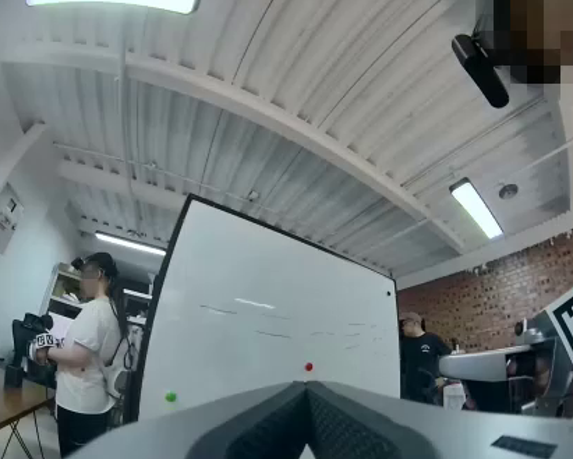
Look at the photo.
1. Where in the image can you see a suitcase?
No suitcase in view, so I can't say.
